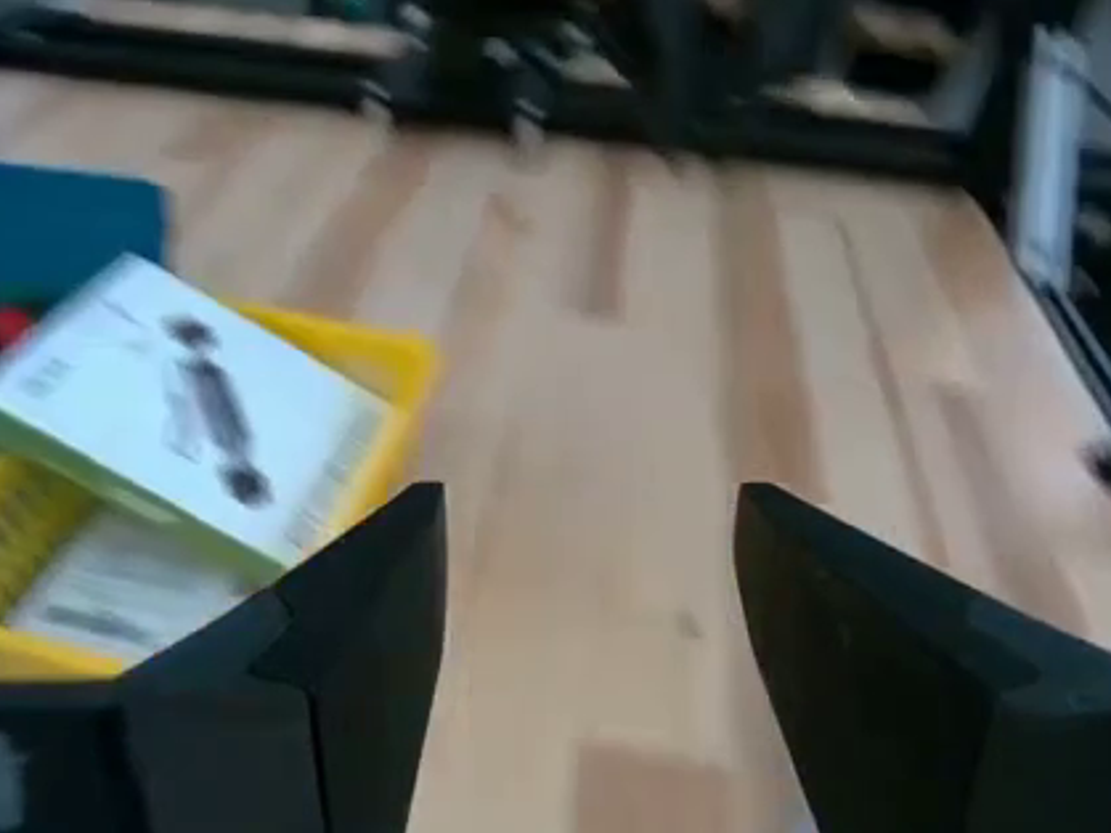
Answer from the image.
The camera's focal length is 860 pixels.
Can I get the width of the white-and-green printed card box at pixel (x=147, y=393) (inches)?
approximately 4.3 in
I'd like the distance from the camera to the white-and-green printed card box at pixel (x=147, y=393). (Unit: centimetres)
approximately 27.0 cm
